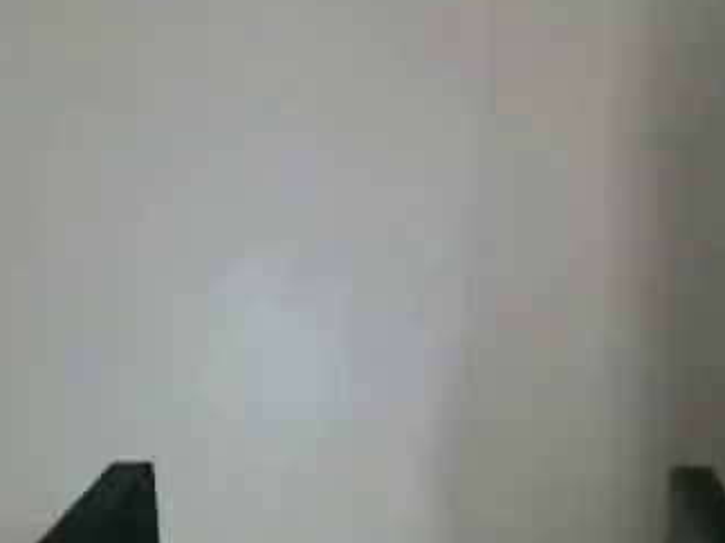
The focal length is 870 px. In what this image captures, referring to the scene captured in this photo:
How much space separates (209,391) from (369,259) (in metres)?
0.154

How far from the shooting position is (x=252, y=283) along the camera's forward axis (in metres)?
0.642

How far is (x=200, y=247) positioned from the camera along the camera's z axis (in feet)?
2.111

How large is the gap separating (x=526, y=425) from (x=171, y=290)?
273mm

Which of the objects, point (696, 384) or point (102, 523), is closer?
point (102, 523)

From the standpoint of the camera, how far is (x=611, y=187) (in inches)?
23.18

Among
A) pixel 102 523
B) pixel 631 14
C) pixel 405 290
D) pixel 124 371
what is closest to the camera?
pixel 102 523

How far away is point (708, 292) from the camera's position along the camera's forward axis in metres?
0.590

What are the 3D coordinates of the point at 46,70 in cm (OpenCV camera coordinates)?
(-22.4, -14.5, 64.0)

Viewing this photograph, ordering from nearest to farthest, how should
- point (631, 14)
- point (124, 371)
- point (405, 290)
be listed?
point (631, 14), point (405, 290), point (124, 371)

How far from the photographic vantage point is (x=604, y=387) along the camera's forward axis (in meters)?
0.613

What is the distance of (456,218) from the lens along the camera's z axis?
0.610m

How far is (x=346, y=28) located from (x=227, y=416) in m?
0.294

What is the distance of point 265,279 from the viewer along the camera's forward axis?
64.0cm

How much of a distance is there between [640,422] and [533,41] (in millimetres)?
281

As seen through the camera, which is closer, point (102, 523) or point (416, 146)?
point (102, 523)

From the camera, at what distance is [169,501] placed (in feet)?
2.232

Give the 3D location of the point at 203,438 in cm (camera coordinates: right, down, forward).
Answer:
(-11.4, 12.1, 66.8)

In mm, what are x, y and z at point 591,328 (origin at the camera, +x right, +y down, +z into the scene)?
(162, 40, 608)

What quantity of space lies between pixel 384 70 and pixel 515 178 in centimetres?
11.8

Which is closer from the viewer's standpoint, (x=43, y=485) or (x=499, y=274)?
(x=499, y=274)

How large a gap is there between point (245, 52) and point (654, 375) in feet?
1.206

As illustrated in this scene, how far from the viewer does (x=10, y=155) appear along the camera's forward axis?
65.5 centimetres
